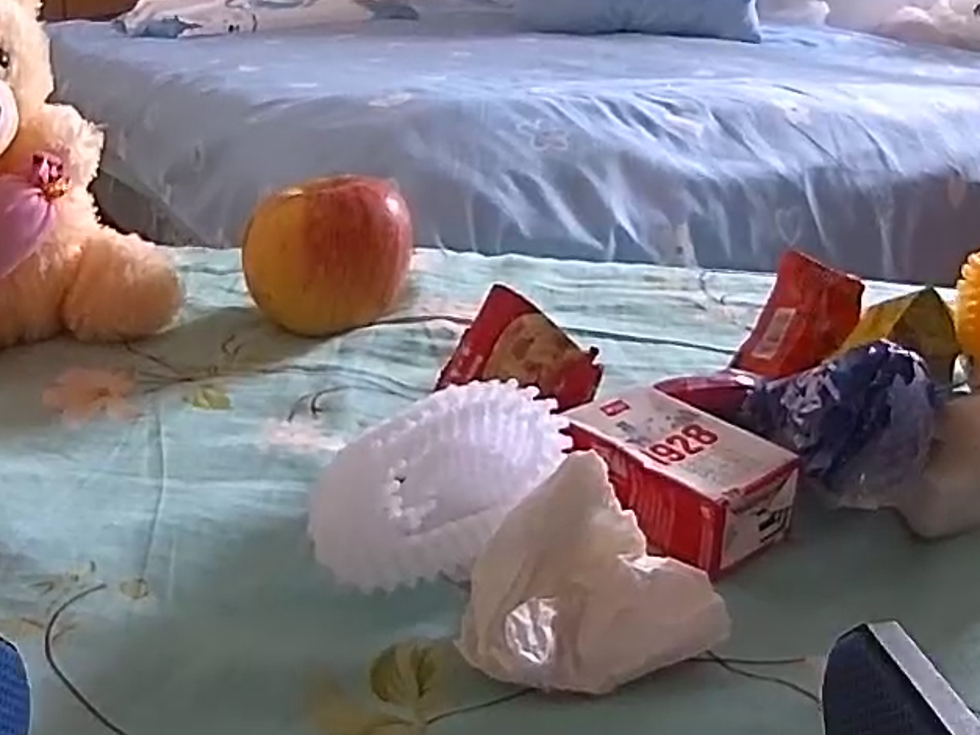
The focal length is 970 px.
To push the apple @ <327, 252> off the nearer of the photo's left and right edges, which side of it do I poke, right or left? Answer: Right
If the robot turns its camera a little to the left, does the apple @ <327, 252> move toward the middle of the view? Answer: Yes
